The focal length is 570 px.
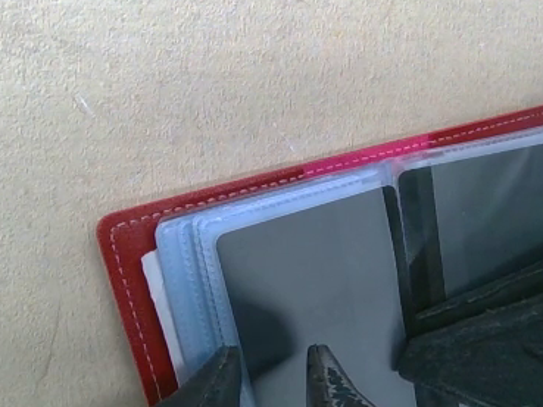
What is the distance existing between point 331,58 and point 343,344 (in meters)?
0.081

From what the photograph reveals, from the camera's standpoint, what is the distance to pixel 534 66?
0.195m

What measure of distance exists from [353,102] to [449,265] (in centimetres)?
5.8

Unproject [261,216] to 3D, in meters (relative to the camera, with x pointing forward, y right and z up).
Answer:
(0.148, -0.002, -0.004)

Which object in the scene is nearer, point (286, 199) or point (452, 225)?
point (286, 199)

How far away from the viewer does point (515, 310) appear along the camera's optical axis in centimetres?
14.9

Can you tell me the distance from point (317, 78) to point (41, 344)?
0.101m

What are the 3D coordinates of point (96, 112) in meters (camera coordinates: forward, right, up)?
(0.142, -0.042, 0.021)

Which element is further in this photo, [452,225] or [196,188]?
[452,225]

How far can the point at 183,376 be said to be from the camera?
14.6 cm

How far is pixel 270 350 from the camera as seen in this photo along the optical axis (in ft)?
0.501

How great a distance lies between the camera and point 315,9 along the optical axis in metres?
0.161

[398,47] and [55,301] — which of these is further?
[398,47]

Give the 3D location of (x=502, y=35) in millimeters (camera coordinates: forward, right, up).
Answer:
(188, 75, 54)

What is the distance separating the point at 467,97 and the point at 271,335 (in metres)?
0.099

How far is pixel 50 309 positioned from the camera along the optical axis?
14.1cm

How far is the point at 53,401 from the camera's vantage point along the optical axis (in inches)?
5.64

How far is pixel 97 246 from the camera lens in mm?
144

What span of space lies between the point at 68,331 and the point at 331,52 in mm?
103

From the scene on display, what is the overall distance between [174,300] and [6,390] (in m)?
0.046

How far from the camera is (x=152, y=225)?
0.144 meters
